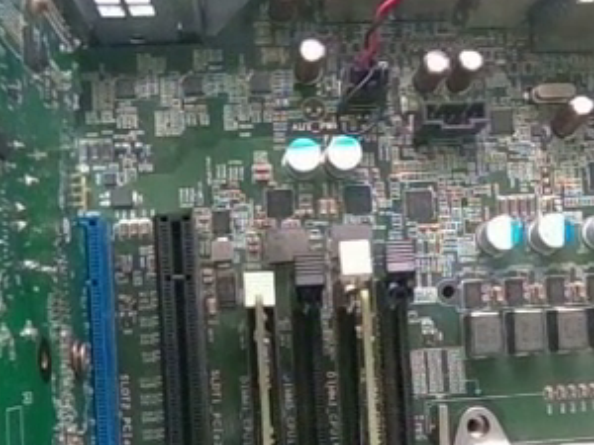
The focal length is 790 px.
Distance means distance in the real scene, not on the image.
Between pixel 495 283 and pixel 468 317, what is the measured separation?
0.012 metres

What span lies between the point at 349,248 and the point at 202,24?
0.217 ft

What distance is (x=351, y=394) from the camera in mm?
179

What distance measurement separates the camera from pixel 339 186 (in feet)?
0.622

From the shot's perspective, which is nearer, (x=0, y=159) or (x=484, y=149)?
(x=0, y=159)

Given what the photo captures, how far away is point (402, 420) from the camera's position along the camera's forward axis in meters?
0.178

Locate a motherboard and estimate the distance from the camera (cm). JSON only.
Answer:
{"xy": [495, 149], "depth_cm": 19.3}

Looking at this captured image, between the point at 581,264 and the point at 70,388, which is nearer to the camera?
the point at 70,388

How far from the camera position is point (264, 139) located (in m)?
0.191

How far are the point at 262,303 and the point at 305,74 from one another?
0.058 meters

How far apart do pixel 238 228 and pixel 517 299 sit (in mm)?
69

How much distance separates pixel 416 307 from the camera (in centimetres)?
18.6

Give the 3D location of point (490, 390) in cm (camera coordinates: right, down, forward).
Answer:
(4.6, 4.0, 18.3)

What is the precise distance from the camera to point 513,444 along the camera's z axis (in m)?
0.180

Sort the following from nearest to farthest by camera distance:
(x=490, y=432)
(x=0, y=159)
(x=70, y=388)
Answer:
1. (x=0, y=159)
2. (x=70, y=388)
3. (x=490, y=432)

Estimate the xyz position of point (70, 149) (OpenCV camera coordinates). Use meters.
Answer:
(-0.047, -0.015, 0.169)

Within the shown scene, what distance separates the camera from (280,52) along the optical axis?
195mm

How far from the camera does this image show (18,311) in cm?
12.3
